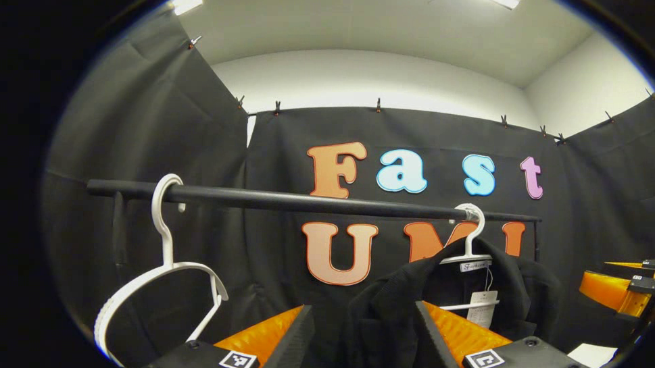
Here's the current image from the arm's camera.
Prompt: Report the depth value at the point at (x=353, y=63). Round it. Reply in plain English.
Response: The depth is 84 in.

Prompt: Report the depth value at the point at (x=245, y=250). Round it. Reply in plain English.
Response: The depth is 37 in.

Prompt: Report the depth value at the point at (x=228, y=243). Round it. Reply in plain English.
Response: The depth is 34 in.

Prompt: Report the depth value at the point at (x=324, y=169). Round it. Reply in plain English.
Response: The depth is 41 in.

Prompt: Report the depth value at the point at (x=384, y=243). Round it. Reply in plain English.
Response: The depth is 34 in.

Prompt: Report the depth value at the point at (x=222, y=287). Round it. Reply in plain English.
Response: The depth is 12 in.

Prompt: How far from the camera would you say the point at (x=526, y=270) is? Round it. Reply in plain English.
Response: Maybe 8 in.

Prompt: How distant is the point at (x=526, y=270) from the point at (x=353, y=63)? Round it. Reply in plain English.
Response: Straight line: 103 in.

